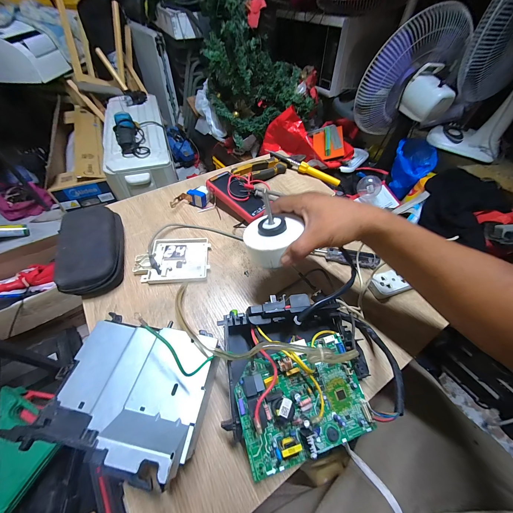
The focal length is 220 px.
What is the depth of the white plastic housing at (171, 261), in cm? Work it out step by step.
Edge pixels: (133, 268), (210, 266)
Physical span ≈ 15.1 cm
Apparent span = √((210 - 133)² + (268 - 266)²) = 77 px
Depth = focal length × physical span / apparent span = 220 × 15.1 / 77 = 43.1 cm
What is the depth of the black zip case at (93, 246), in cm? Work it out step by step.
Edge pixels: (90, 206), (90, 298)
Physical span ≈ 16.8 cm
Apparent span = 298 - 206 = 92 px
Depth = focal length × physical span / apparent span = 220 × 16.8 / 92 = 40.2 cm
